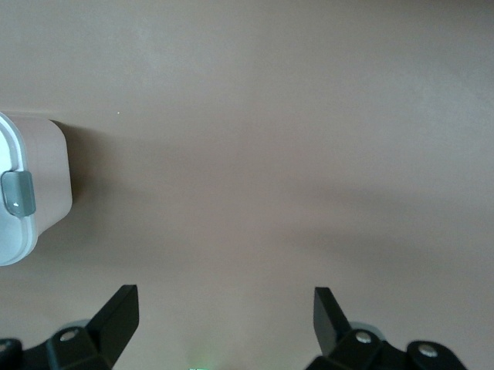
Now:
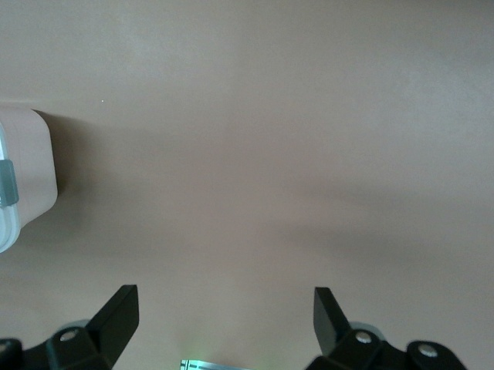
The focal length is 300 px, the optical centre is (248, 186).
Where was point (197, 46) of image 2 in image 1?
[212, 61]
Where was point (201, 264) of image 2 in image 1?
[210, 274]
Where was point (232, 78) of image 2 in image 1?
[246, 92]
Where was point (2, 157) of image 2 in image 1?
[22, 168]
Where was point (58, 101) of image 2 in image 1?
[75, 112]
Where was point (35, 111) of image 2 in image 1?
[52, 121]
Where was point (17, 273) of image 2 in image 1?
[30, 278]
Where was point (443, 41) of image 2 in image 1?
[457, 58]
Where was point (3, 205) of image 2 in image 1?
[21, 215]
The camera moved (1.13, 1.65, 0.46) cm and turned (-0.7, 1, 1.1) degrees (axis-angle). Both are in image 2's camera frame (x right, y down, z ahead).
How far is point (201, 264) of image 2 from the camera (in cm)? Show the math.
In image 1: (210, 274)
Lens distortion: small
With the camera's turn undone = (210, 274) rotated by (0.7, -1, -1.1) degrees = (206, 271)
Disparity in y = 271 - 264 = 7 px, too small to triangulate
Estimated depth ≈ 59.9 cm
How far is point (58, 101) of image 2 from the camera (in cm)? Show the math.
In image 1: (75, 112)
Lens distortion: small
With the camera's turn undone = (75, 112) rotated by (0.7, -1, -1.1) degrees = (66, 111)
Disparity in y = 111 - 101 = 10 px
Pixels from centre = 111 - 186 = -75 px
Depth = (focal length * move down - pixels from centre * move ahead) / disparity = (300 * 1.65 - (-75) * 0.46) / 10 = (495 - (-34.5)) / 10 = 529.5 / 10 = 53.0 cm
